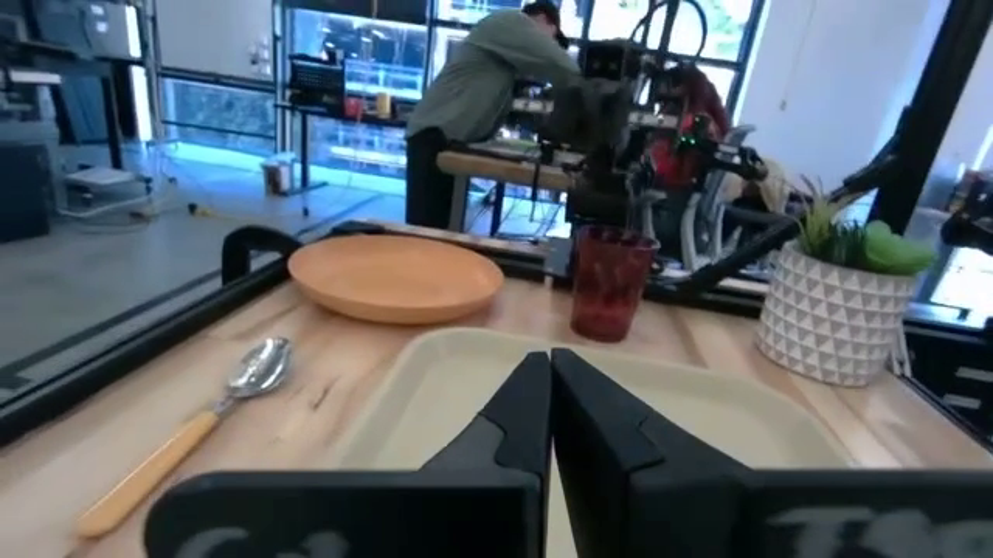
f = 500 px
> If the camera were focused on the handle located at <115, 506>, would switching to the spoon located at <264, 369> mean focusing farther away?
yes
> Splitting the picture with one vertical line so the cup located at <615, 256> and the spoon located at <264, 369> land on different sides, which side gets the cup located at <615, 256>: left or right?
right
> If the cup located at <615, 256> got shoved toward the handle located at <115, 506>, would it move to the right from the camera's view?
no
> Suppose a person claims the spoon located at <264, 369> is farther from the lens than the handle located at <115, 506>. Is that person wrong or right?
right
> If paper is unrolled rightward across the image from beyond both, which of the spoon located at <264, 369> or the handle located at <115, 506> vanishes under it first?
the handle
